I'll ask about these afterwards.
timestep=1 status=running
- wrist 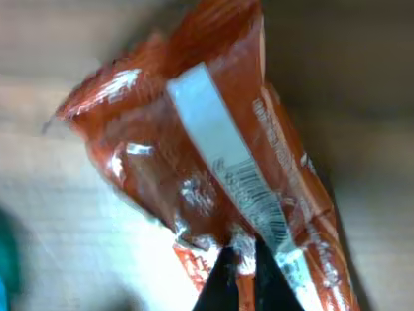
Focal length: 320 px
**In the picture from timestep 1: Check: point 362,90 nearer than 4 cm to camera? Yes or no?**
No

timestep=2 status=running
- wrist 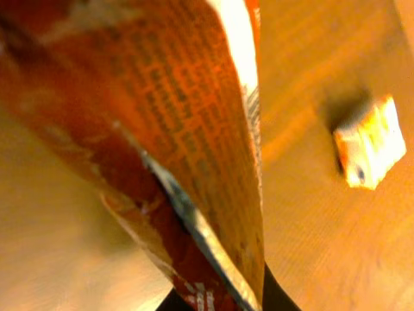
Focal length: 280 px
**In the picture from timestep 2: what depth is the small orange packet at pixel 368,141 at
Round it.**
23 cm

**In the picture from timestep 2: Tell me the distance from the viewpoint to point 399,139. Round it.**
25 cm

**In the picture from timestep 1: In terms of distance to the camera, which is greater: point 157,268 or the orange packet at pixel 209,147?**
Point 157,268

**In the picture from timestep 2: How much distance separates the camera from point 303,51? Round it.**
23 cm

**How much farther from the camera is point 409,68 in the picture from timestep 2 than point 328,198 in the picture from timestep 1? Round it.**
23 cm

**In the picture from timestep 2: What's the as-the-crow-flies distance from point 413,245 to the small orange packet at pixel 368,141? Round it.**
18 cm

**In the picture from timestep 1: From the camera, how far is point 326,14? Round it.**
7 cm

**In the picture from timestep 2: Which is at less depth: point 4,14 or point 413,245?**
Point 4,14

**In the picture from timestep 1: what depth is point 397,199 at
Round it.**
9 cm

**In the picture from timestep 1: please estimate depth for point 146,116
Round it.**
8 cm

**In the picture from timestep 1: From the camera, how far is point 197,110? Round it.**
7 cm

